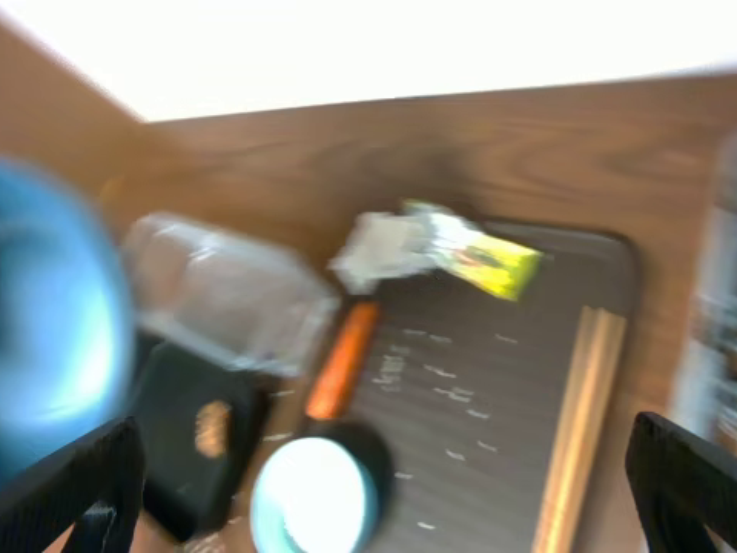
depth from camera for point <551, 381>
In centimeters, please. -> It's roughly 43.2 cm from the lens.
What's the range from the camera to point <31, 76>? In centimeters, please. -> I'd say 90.5 cm.
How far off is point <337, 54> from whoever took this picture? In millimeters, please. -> Somewhere near 639 mm.
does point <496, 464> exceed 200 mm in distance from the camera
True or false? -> true
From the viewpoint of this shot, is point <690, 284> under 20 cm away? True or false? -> false
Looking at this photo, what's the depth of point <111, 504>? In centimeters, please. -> 8.6 cm, roughly.
